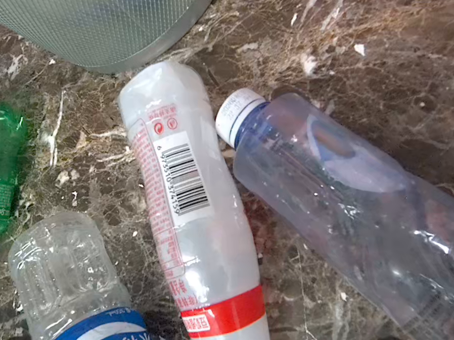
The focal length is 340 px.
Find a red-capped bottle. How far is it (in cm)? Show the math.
Pixel: (202, 225)
Endpoints: (164, 274), (256, 250)
Span in pixels = sqrt((256 - 164)^2 + (274 - 250)^2) = 95 px
True span ≈ 5.0 cm
Distance = focal length * true span / span in pixels = 340 * 5.0 / 95 = 17.9 cm
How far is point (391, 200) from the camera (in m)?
0.138
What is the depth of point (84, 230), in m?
0.231
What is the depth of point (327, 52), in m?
0.217
